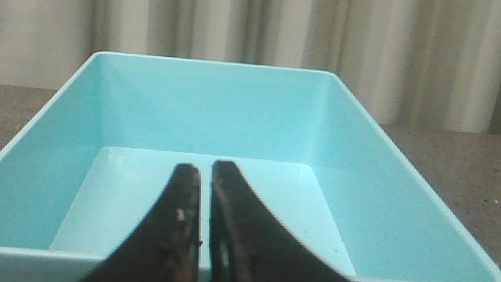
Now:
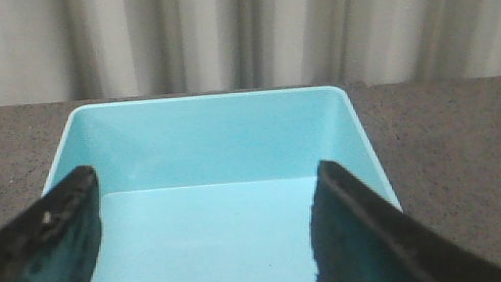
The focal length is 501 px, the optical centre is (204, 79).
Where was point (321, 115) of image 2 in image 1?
[313, 98]
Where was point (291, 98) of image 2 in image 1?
[289, 76]
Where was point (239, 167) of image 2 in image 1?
[232, 139]
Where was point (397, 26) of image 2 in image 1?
[385, 68]
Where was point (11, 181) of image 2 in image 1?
[17, 129]
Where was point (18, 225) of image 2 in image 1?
on the gripper
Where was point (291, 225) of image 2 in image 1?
[274, 189]
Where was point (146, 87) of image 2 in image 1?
hidden
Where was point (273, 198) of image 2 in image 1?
[260, 171]
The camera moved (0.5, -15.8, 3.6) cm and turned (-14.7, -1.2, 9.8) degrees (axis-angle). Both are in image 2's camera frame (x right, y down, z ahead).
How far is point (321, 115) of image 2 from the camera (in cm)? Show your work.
Same point in image 1: (313, 98)
Lens distortion: small
With the camera's turn undone = (313, 98) rotated by (14.7, 1.2, -9.8) degrees = (318, -53)
Parallax in y = -53 − 115 = -168 px
Pixels from centre = -53 − 79 = -132 px
Depth = (focal length × move down − pixels from centre × move ahead) / parallax = (501 × (-15.8) − (-132) × 3.6) / (-168) = (-7915.8 − (-475.2)) / (-168) = -7440.6 / (-168) = 44.3 cm
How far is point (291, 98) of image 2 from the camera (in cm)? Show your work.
Same point in image 1: (289, 76)
Lens distortion: small
With the camera's turn undone = (289, 76) rotated by (14.7, 1.2, -9.8) degrees = (290, -72)
Parallax in y = -72 − 98 = -170 px
Pixels from centre = -72 − 79 = -151 px
Depth = (focal length × move down − pixels from centre × move ahead) / parallax = (501 × (-15.8) − (-151) × 3.6) / (-170) = (-7915.8 − (-543.6)) / (-170) = -7372.2 / (-170) = 43.4 cm
